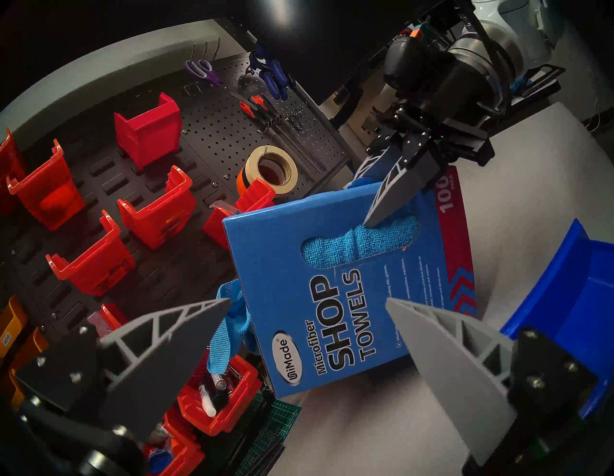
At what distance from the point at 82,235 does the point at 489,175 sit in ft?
2.783

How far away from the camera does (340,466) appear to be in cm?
22.1

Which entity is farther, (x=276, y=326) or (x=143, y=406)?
(x=276, y=326)

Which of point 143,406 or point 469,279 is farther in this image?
point 469,279

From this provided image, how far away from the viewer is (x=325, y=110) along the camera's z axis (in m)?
0.915

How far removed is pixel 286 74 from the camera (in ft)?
2.037

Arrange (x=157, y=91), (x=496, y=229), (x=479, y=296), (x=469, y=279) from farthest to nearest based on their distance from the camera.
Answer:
(x=157, y=91) > (x=496, y=229) > (x=479, y=296) > (x=469, y=279)

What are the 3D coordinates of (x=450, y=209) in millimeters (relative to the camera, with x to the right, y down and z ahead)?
(147, -31, 227)

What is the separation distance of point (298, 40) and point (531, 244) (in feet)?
2.217

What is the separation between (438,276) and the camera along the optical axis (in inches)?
9.03

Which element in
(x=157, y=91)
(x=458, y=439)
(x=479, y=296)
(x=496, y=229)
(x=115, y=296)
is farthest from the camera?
(x=157, y=91)

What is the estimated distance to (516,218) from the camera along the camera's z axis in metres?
0.322

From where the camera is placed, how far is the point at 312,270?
209 millimetres

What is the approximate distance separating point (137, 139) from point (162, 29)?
2.450 feet

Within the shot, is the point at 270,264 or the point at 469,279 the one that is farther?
the point at 469,279

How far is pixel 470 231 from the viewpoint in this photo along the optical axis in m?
0.388

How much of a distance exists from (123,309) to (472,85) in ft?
1.915

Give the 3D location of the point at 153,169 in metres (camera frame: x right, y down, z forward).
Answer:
(-0.336, -0.154, 0.475)

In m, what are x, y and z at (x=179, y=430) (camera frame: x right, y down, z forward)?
(-0.164, 0.247, 0.251)

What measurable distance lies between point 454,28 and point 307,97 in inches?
69.08

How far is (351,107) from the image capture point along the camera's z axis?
74.9 cm

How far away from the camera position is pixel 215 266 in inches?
19.49

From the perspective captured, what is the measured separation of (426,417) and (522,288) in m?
0.184
